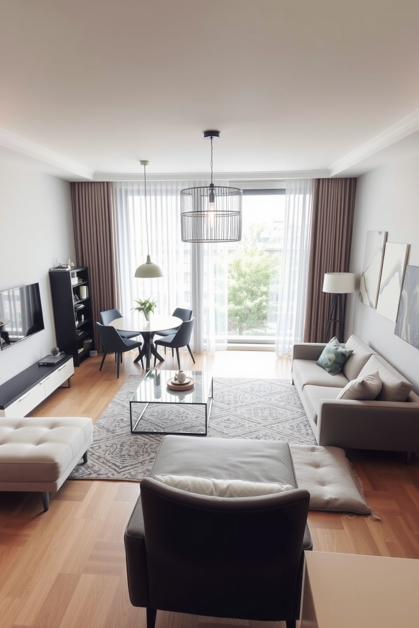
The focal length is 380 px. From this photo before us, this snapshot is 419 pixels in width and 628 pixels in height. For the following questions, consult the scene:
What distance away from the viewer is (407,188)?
12.0 feet

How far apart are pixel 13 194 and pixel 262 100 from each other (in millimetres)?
2922

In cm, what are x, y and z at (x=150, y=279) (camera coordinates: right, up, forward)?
(-92, 53, 599)

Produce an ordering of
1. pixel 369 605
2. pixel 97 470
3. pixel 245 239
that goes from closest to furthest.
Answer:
pixel 369 605 → pixel 97 470 → pixel 245 239

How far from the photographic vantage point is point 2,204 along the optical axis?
3943 mm

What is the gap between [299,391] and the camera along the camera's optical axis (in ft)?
13.8

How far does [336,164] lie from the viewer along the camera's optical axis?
15.8ft

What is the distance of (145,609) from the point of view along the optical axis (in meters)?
1.97

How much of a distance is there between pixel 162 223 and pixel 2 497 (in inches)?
164

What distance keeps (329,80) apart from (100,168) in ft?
11.9

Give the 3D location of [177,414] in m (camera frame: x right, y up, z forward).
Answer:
(-0.34, -1.06, 4.03)

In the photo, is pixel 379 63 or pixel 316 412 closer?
pixel 379 63

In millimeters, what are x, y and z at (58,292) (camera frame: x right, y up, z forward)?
(-1996, 277, 5067)

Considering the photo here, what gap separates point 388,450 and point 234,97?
292cm

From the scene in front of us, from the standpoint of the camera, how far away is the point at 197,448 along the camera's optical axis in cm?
256

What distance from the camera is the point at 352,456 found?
129 inches

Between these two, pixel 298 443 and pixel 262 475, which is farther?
pixel 298 443

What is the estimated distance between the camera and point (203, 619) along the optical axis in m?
1.91

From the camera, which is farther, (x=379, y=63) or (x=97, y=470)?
(x=97, y=470)

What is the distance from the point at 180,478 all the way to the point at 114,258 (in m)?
4.60

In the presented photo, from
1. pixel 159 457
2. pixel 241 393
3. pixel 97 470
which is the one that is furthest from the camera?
pixel 241 393

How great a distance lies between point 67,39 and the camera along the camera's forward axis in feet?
5.80

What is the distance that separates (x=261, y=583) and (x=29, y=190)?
14.7ft
